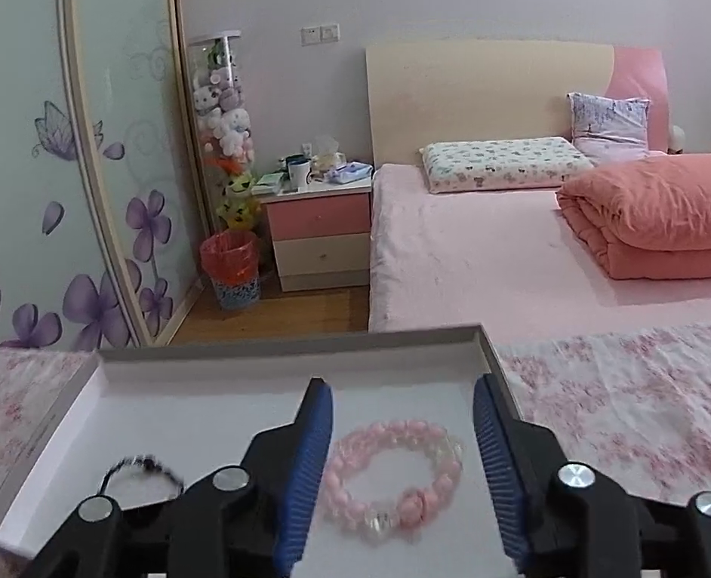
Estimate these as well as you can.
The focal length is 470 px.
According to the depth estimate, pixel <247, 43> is 1.92 metres from the camera.
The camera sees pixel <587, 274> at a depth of 1.05 metres.
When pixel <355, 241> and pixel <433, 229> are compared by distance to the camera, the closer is pixel <433, 229>.
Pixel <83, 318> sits 1.31 metres from the camera.
